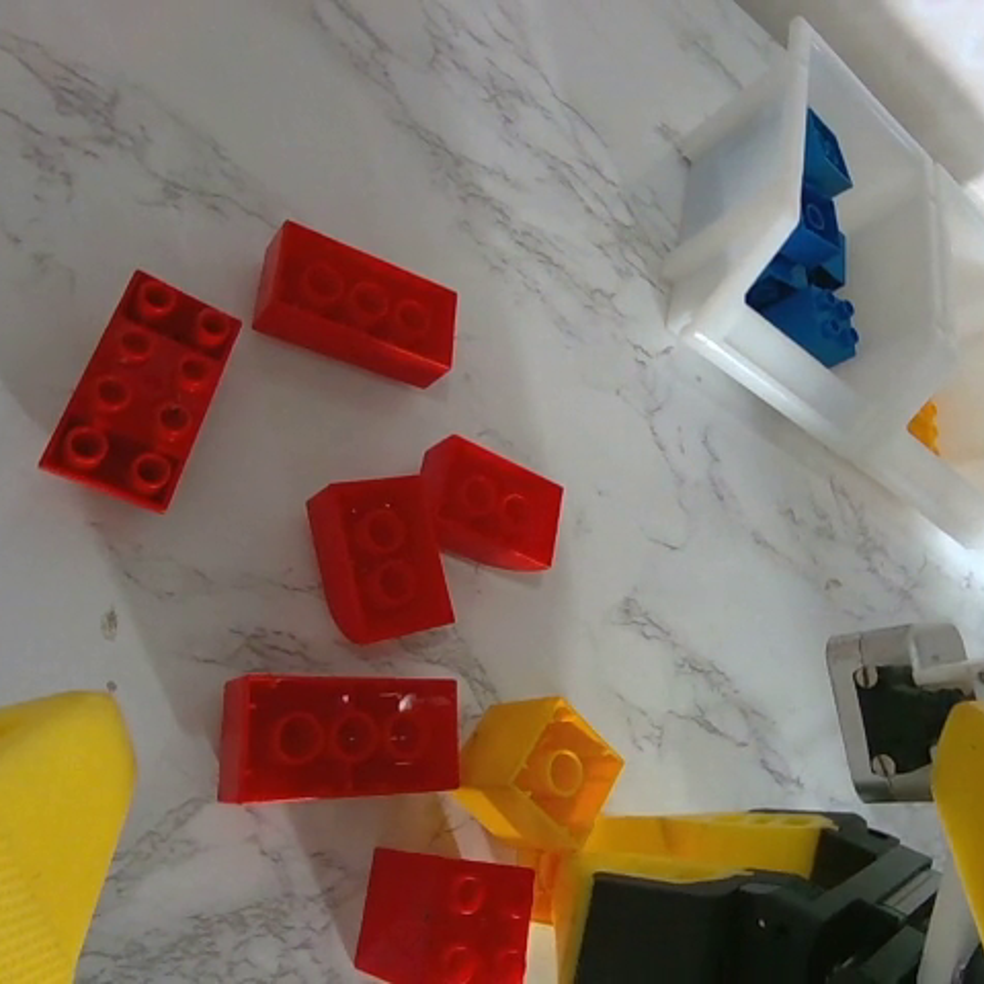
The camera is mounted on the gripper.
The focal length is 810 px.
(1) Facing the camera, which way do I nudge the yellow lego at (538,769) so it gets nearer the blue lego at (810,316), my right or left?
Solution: Left.
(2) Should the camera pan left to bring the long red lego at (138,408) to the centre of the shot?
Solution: Yes.
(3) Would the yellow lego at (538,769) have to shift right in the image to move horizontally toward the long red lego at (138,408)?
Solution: No.
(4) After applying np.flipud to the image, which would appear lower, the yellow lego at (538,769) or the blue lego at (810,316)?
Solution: The blue lego.
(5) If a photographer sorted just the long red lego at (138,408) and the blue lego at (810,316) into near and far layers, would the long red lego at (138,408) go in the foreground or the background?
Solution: The foreground.
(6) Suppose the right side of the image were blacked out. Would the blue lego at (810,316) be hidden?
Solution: Yes.
